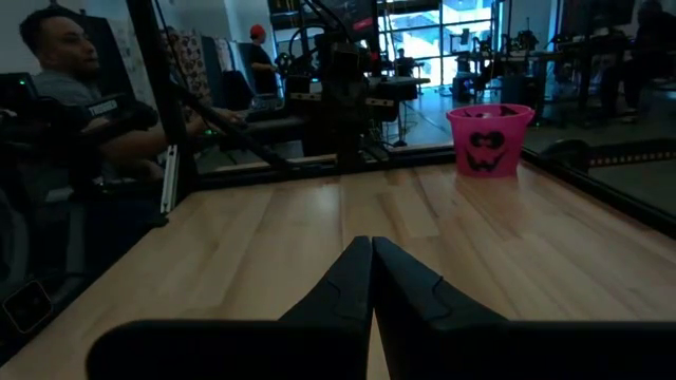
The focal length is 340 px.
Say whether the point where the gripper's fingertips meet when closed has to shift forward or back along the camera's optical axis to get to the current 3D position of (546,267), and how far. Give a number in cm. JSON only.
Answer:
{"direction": "forward", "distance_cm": 26.5}

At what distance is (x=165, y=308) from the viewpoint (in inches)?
14.96

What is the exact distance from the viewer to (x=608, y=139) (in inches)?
133.72

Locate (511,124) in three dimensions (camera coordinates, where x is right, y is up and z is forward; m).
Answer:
(0.296, 0.120, 0.595)

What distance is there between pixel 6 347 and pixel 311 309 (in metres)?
0.442

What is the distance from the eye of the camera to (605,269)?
0.359 m

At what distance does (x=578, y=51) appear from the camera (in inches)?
154.00

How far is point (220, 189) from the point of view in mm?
753

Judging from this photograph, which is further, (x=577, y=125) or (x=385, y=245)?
(x=577, y=125)

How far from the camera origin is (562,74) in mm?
4102

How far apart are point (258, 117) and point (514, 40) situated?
14.750 feet

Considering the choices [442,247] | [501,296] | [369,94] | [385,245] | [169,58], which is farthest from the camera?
[169,58]

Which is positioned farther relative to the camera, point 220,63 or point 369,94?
point 220,63

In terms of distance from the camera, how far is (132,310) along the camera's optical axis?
1.254 feet

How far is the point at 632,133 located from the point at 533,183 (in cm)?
402.9

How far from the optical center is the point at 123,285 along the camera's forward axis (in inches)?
17.06

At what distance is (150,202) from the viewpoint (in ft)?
2.282

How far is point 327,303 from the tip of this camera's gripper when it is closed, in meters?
0.047

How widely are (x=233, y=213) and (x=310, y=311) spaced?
585mm

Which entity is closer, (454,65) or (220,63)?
(220,63)

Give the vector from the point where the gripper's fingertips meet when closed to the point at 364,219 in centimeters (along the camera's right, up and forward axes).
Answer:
(2.5, -2.2, 42.8)

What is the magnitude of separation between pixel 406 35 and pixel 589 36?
205.5 cm

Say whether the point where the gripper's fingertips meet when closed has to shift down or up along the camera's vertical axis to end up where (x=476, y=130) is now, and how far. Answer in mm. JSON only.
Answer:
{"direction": "up", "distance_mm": 131}

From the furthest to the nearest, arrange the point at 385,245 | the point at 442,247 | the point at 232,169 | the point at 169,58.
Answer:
the point at 232,169 > the point at 169,58 > the point at 442,247 > the point at 385,245

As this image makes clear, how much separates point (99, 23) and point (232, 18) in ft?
6.438

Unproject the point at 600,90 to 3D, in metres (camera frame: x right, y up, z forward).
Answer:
(2.942, 1.170, 3.870)

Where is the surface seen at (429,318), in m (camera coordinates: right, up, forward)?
(0.015, -0.022, 0.059)
